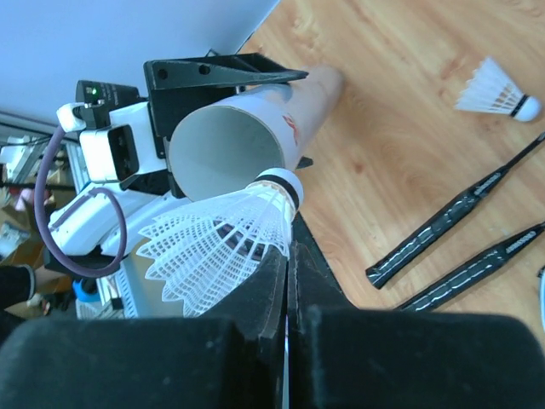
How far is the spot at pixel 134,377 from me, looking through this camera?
0.031 metres.
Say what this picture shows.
A black gripper holds a white shuttlecock near the open end of a tube held by another robot gripper, above a wooden surface with another shuttlecock and two black handles.
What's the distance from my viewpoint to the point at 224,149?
0.209 metres.
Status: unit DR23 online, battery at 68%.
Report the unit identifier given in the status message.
DR23
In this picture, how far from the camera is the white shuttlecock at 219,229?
0.145 metres.
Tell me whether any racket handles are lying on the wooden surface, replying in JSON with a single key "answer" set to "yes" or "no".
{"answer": "yes"}
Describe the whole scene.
Seen from a wrist camera, a black gripper holds a white shuttlecock close to the open end of a cylindrical tube, which a second robot arm is gripping. On the light wooden surface lie another shuttlecock and two black racket handles. A cluttered area is visible off to the left, beyond the other arm.
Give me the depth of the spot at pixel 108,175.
0.286 metres.
